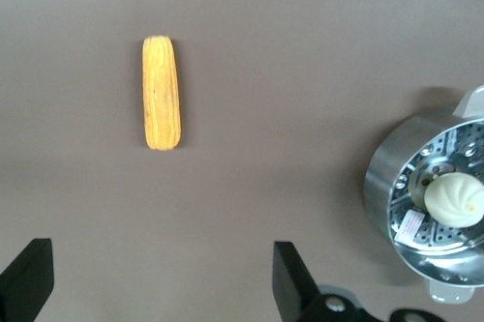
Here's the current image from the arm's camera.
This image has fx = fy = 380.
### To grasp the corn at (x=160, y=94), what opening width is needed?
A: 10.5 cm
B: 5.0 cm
B

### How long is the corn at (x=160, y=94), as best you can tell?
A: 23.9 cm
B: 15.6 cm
B

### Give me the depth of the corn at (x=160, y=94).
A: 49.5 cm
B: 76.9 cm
A

